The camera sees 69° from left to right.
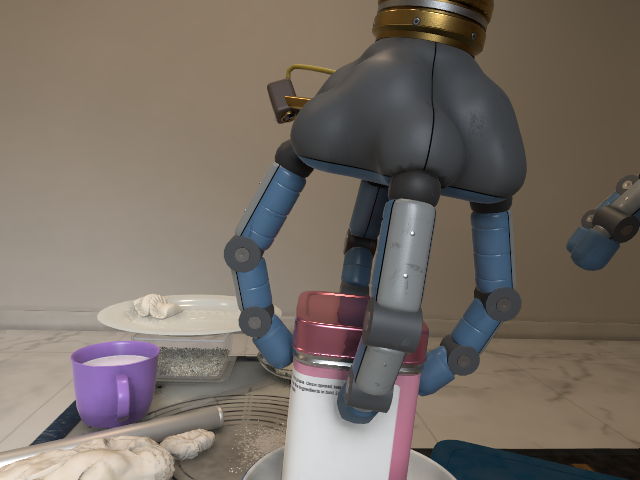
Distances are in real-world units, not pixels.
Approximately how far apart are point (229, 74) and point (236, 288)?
2.349 m

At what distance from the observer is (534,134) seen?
2.568 meters

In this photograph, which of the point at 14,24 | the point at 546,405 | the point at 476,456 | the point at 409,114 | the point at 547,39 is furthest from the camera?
the point at 547,39

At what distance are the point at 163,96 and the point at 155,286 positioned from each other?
3.225 ft

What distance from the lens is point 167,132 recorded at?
240.4 centimetres

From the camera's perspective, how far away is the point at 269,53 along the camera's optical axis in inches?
95.22

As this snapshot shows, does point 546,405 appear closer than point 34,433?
No

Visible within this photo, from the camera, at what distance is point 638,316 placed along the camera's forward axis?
2.697 meters

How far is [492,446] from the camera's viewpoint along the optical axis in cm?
139.4

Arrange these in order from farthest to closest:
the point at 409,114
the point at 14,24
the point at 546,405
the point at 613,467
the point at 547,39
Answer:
the point at 547,39 → the point at 14,24 → the point at 546,405 → the point at 613,467 → the point at 409,114

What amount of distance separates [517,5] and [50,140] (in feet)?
8.341

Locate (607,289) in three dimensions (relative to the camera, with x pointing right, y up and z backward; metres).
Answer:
(1.643, -0.283, -2.669)

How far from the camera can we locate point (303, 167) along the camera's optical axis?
256 millimetres

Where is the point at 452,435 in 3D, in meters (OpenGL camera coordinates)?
(0.412, -0.608, -1.453)

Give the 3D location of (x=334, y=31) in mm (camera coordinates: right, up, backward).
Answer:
(76, 1089, -2438)

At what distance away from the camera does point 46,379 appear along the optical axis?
176.2 cm

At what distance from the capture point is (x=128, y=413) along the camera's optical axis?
20.18 inches

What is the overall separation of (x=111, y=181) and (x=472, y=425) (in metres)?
2.011

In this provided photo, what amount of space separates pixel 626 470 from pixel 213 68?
2340 mm

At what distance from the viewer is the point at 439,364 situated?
282 mm

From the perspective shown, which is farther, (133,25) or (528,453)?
(133,25)

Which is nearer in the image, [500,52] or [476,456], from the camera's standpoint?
[476,456]

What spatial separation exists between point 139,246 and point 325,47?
4.664 feet
